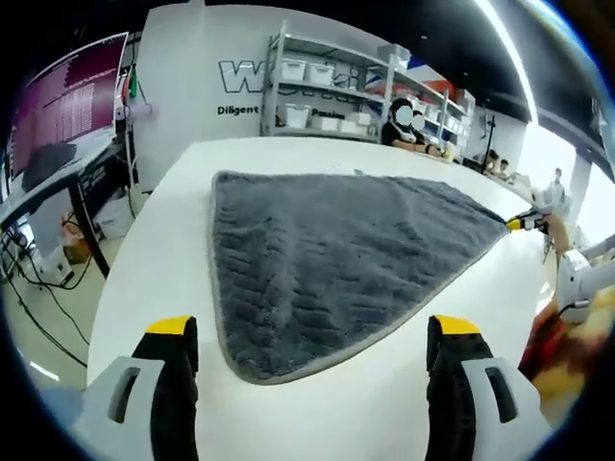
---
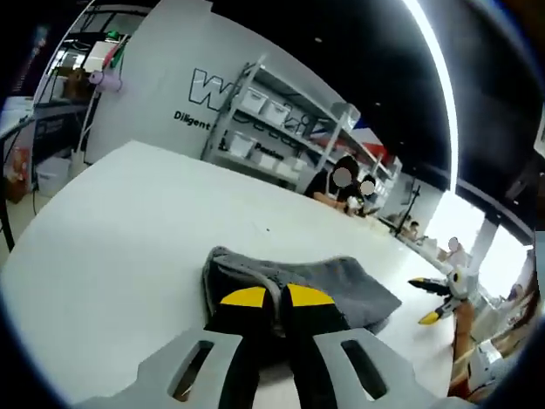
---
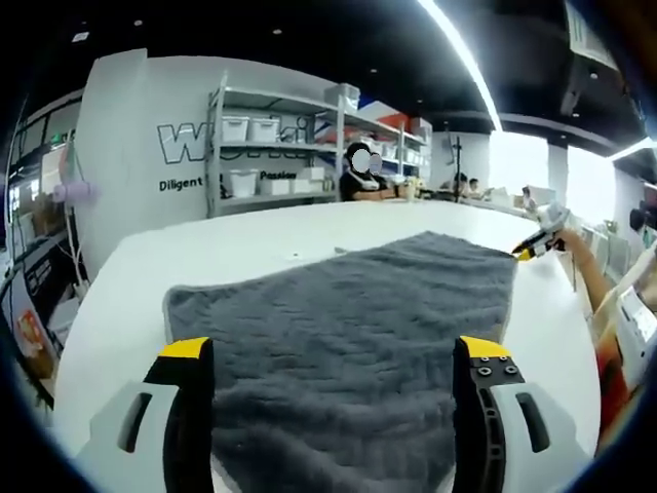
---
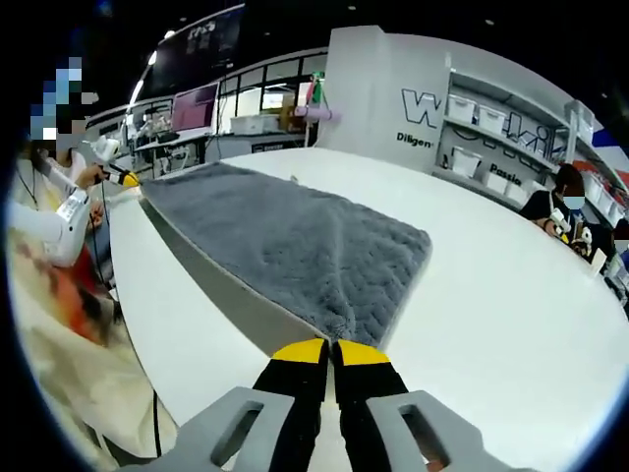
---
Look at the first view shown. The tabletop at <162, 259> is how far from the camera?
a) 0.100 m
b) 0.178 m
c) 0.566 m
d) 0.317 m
b
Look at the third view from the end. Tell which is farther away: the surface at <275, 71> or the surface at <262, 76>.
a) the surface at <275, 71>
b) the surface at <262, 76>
a
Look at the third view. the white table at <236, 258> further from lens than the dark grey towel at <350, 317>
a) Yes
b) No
a
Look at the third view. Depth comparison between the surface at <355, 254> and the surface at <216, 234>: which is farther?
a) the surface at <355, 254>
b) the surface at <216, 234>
b
